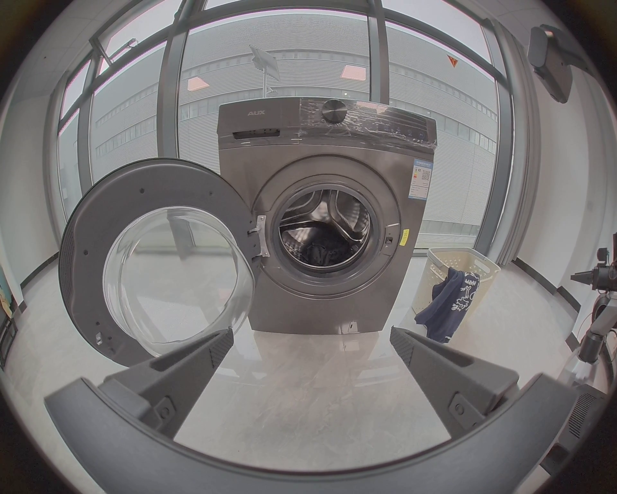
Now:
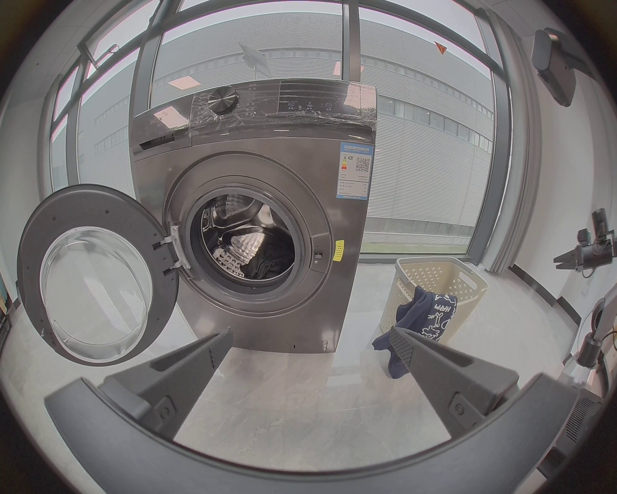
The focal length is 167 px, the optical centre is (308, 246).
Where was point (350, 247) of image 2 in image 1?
[412, 234]
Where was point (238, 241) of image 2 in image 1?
[290, 235]
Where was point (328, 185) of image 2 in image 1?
[404, 187]
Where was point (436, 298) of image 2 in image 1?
[465, 275]
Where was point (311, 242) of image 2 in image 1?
[385, 231]
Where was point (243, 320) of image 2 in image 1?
[312, 304]
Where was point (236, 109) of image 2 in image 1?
[345, 121]
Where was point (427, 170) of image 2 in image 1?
[440, 172]
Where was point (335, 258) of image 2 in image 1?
[401, 243]
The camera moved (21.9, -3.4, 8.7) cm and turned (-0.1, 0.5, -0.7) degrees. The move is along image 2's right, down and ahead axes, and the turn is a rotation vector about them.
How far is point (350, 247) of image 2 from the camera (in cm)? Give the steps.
Match in image 1: (412, 234)
Lens distortion: too large to triangulate
Depth ≈ 38.2 cm
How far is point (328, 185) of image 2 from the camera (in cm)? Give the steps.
Match in image 1: (404, 187)
Lens distortion: too large to triangulate
Depth ≈ 32.0 cm
